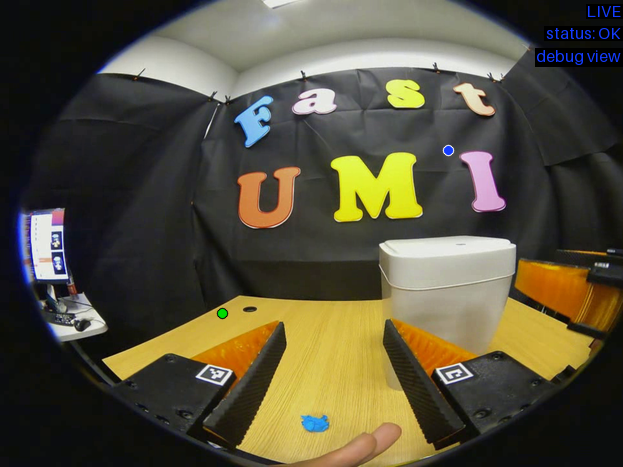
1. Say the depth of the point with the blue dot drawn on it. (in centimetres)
64.4
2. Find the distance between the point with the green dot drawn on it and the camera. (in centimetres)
62.1
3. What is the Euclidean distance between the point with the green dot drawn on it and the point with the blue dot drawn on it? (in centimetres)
110.0
